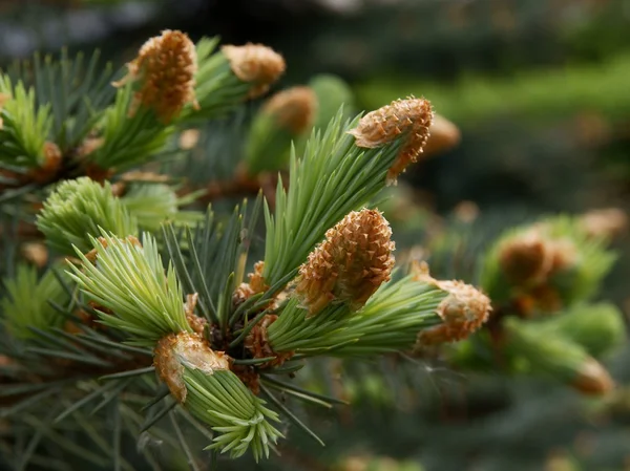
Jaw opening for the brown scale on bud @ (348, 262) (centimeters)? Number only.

1.2

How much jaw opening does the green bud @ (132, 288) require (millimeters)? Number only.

14

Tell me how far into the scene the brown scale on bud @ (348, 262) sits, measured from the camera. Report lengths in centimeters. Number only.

20.0

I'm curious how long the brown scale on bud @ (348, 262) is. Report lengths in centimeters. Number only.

2.0

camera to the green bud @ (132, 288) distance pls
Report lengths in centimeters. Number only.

20.3

